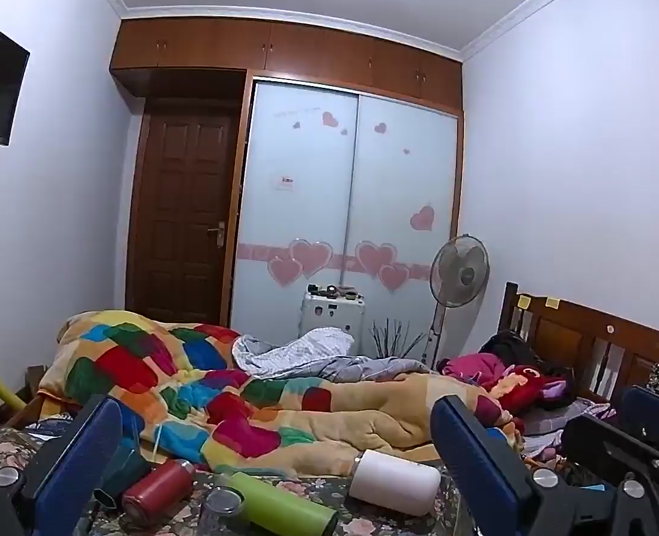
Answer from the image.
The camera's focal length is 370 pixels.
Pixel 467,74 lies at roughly 7.8ft from the camera.
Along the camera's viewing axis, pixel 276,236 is 7.8ft out.
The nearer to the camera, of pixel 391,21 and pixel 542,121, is pixel 542,121.
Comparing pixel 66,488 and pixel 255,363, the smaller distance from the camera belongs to pixel 66,488.
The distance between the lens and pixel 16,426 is 1.9ft.
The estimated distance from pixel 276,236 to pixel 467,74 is 6.2ft.
